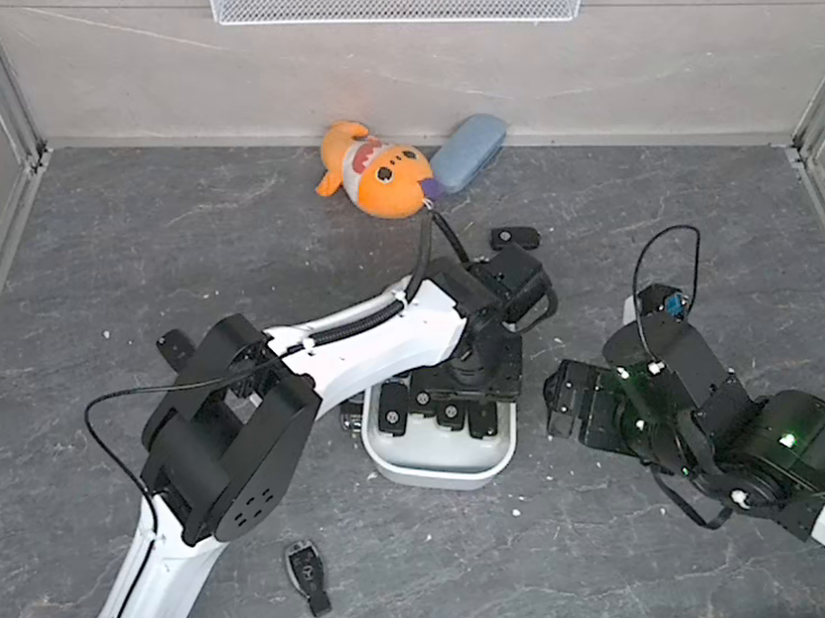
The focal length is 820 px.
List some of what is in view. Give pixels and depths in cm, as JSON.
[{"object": "black silver key front", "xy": [305, 564], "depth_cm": 83.4}, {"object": "blue grey pouch", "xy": [471, 141], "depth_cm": 120.1}, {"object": "orange plush toy", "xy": [390, 181], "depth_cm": 107.2}]
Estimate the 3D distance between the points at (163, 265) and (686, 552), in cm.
71.3
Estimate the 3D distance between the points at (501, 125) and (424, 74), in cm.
15.1
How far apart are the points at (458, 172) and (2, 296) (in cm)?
64.0
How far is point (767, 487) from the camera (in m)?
0.52
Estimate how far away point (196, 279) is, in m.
1.08
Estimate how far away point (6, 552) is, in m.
0.86
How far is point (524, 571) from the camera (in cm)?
84.3
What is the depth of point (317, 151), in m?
1.20
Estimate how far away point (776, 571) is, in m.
0.84
